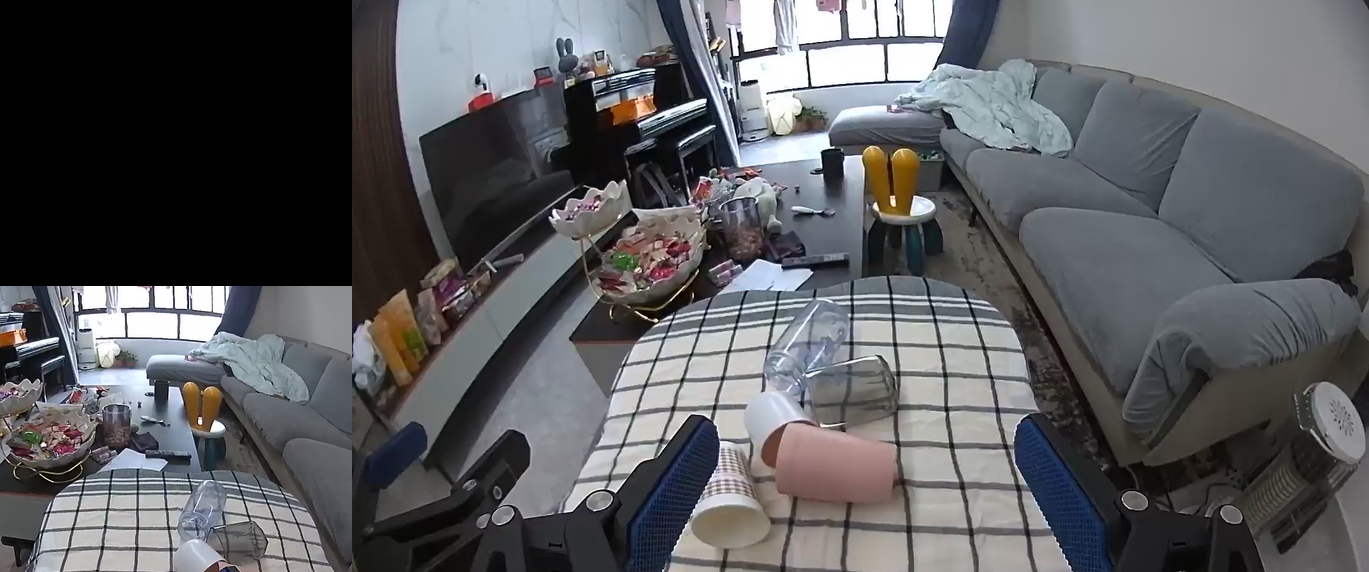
Question: Depth difference? the dark coffee table at column 30, row 481 vs. the white cup at column 197, row 559.
(A) 0.53m
(B) 0.80m
(C) 0.35m
Answer: (C) 0.35m

Question: From the camera's viewpoint, is the spot at column 94, row 324 closer in than the grey faceted cup at column 238, row 539?
(A) Yes
(B) No
Answer: (B) No

Question: How far back from the lens is the spot at column 222, row 291?
(A) 2.74m
(B) 4.35m
Answer: (B) 4.35m

